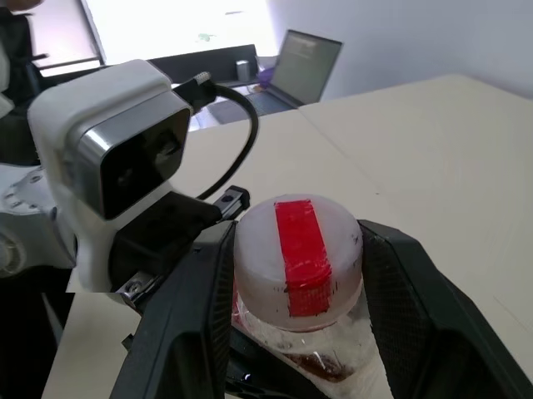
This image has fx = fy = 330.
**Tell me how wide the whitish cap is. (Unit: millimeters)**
33 millimeters

